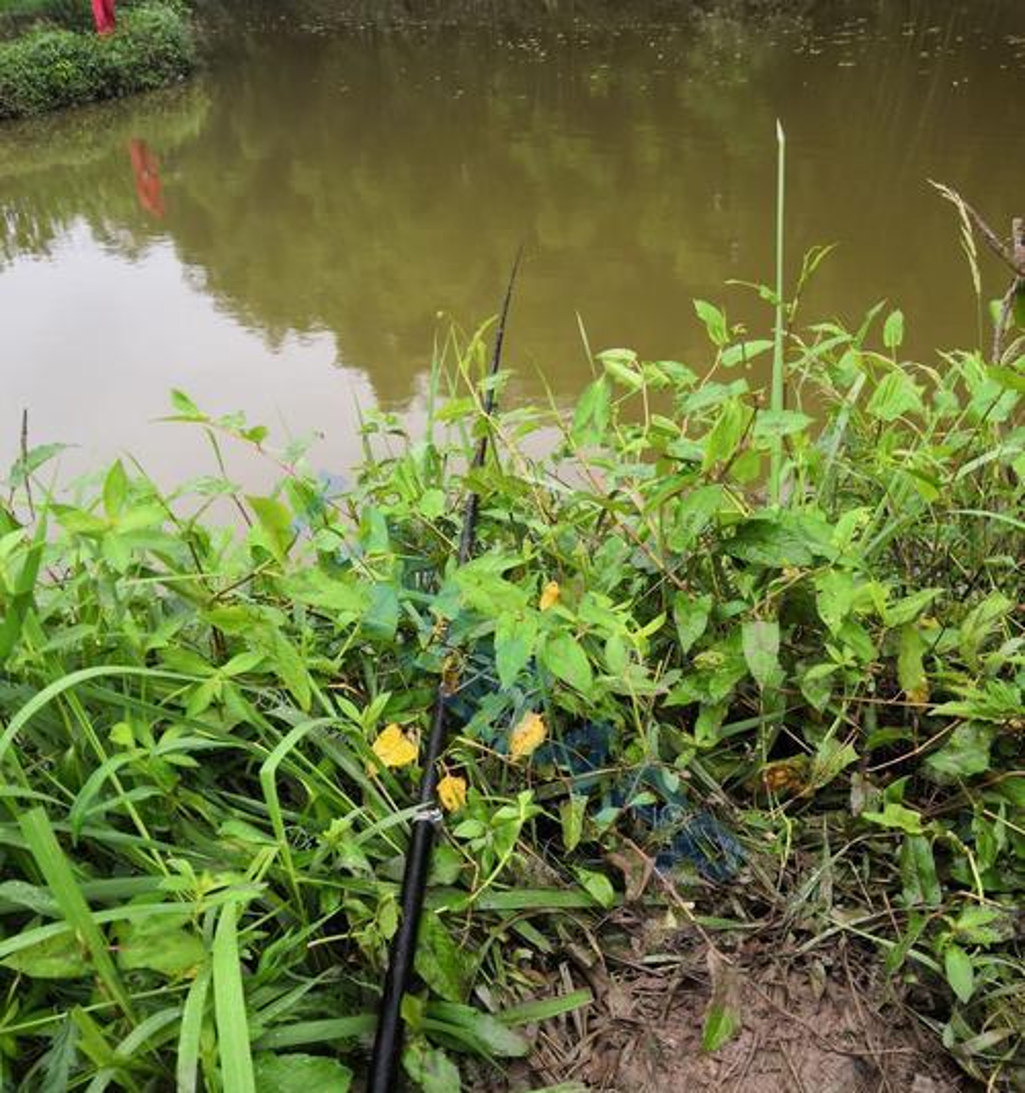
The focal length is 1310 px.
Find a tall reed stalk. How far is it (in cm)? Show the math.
Position in the image: (777, 314)
Opposite edges: (777, 503), (782, 126)
Apparent size = √((782 - 777)² + (503 - 126)²) = 377 px
Actual size ≈ 51.9 cm
Distance from the camera = focal length × actual size / apparent size = 1310 × 51.9 / 377 = 180.3 cm
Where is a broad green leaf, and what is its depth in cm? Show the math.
Position in the image: (482, 1030)
Opposite edges: (431, 1003), (529, 1053)
Apparent size = √((529 - 431)² + (1053 - 1003)²) = 110 px
Actual size ≈ 10.7 cm
Distance from the camera = focal length × actual size / apparent size = 1310 × 10.7 / 110 = 127.4 cm
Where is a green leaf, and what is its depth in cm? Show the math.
Position in the image: (72, 901)
Opposite edges: (27, 813), (130, 1018)
Apparent size = √((130 - 27)² + (1018 - 813)²) = 229 px
Actual size ≈ 19.8 cm
Distance from the camera = focal length × actual size / apparent size = 1310 × 19.8 / 229 = 113.3 cm
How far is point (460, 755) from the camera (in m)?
1.486
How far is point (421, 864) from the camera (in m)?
1.318
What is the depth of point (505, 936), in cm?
137.8
